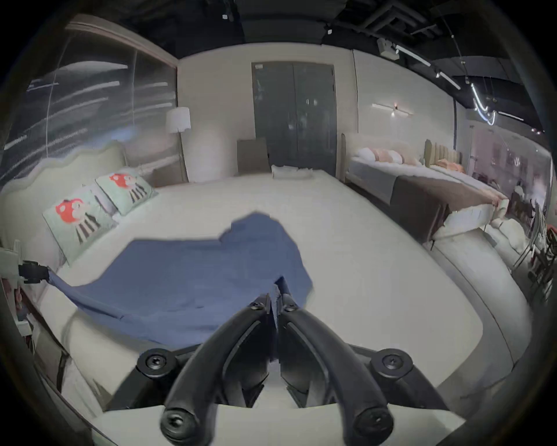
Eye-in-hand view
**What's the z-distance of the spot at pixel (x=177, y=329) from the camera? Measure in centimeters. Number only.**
23

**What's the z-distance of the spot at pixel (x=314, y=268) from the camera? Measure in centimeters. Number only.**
38

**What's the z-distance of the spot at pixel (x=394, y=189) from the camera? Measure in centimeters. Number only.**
149

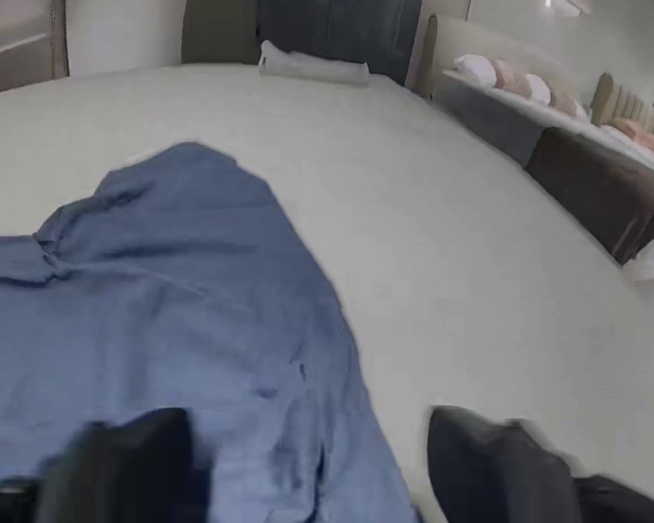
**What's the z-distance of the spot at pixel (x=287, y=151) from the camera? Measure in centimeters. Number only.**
40

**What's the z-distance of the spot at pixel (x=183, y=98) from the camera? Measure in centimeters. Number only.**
56

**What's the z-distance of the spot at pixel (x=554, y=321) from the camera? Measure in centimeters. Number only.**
24

